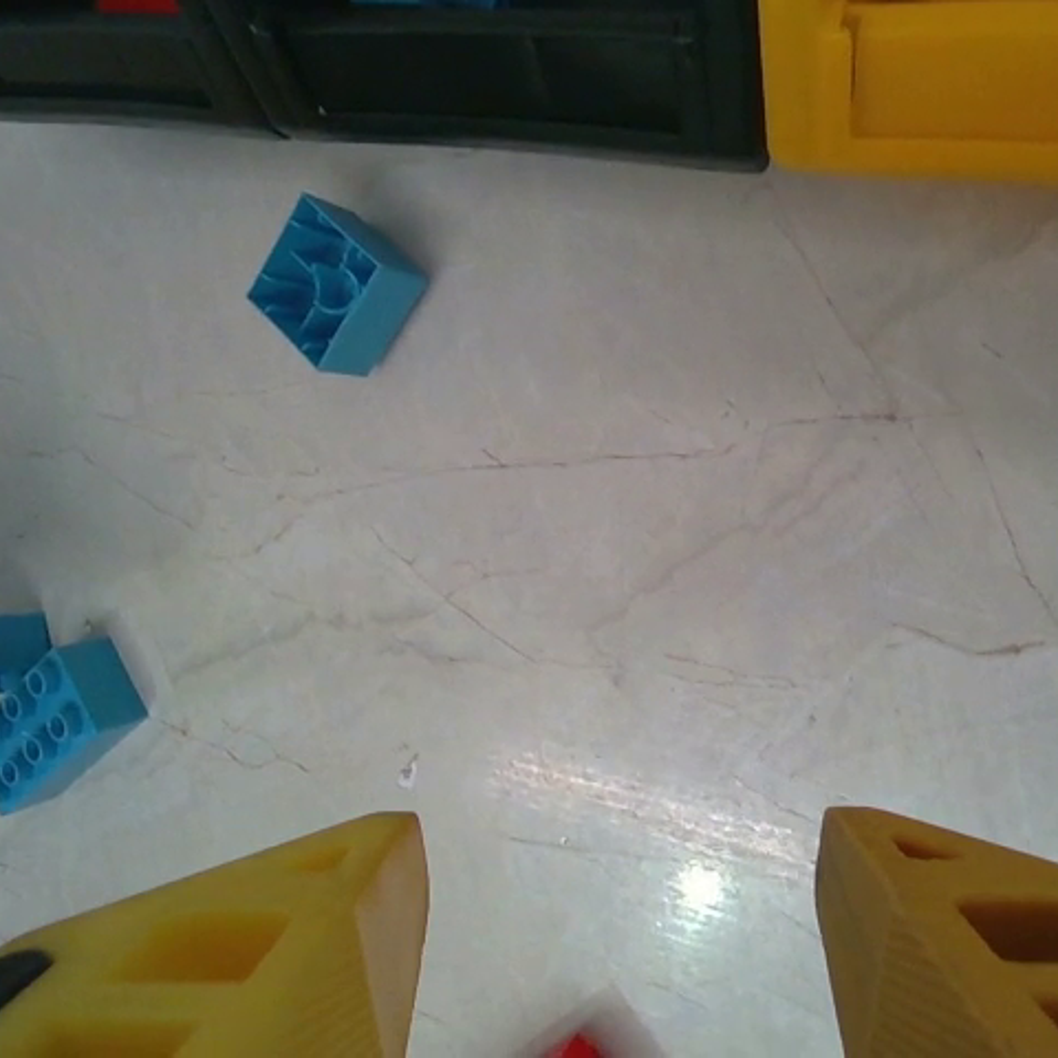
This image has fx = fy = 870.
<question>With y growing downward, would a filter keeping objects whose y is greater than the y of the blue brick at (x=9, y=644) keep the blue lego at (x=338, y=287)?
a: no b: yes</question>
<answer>a</answer>
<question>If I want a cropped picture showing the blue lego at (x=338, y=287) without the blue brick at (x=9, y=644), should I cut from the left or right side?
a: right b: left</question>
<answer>b</answer>
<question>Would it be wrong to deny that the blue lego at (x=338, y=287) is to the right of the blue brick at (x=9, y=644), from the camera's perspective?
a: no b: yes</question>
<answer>b</answer>
